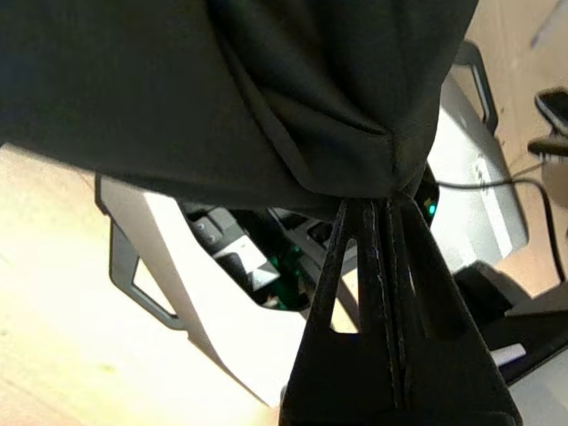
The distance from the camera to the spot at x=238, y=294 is 26.0 inches.
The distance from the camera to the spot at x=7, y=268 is 31.7 inches.
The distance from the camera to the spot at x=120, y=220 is 23.0 inches.
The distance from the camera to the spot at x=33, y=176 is 29.4 inches.
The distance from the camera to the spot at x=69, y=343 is 36.2 inches.
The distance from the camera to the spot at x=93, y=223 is 31.6 inches.
